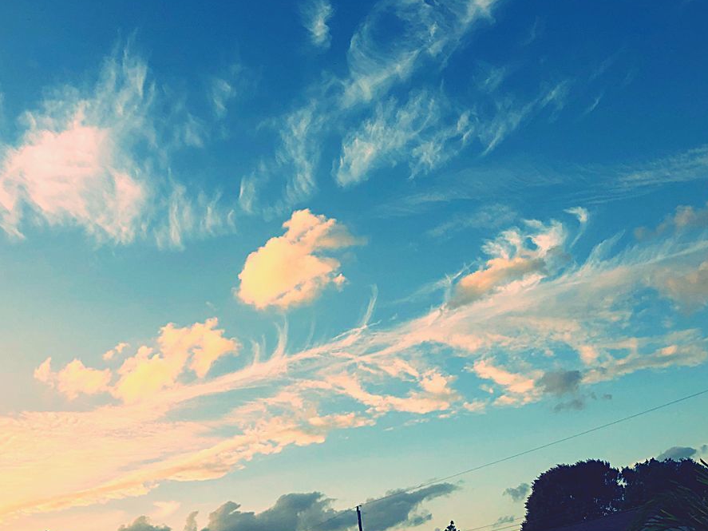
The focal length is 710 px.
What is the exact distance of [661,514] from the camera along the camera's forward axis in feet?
34.3

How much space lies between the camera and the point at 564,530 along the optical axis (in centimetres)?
3641

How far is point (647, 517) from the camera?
10523 millimetres

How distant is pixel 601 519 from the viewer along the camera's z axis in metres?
38.2

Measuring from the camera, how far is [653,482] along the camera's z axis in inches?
3111

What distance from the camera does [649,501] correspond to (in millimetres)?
10775

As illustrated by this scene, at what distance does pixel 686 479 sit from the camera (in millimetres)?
77964

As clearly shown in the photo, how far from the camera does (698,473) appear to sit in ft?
33.9

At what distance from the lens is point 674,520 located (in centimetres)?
1010
